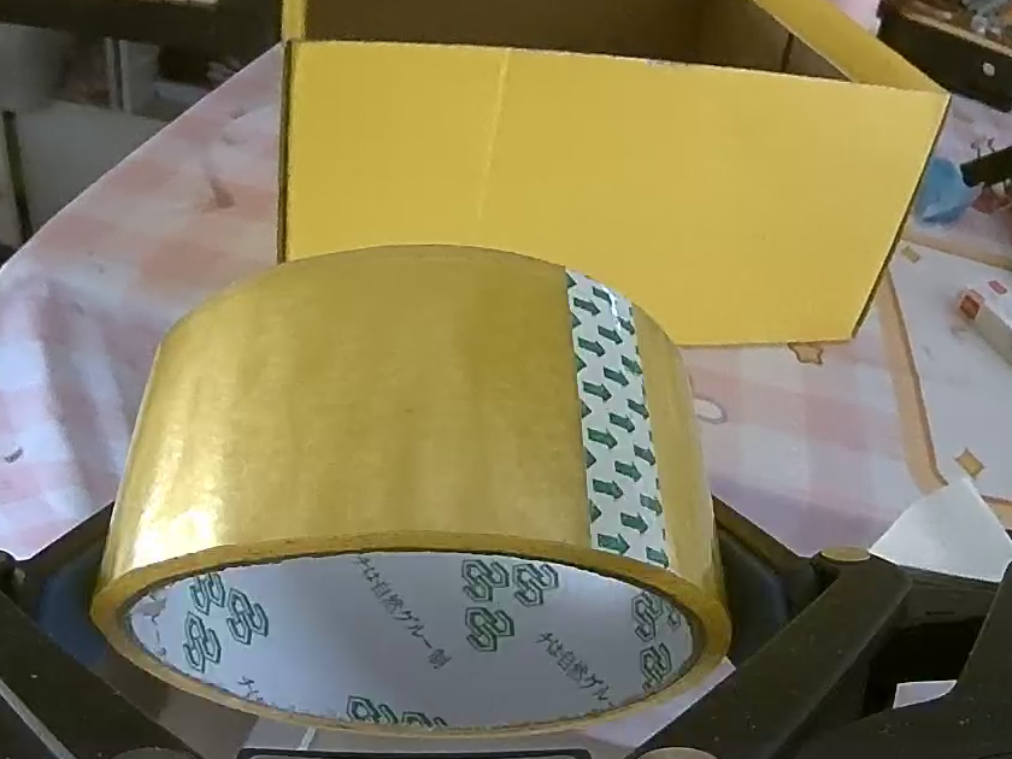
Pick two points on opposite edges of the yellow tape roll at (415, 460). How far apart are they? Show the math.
Physical span ~ 7.4 cm
Edges: (118, 495), (710, 495)
Apparent span = 710 - 118 = 592 px
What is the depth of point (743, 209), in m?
0.305
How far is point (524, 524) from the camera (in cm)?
8.9
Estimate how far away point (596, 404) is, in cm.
10.2
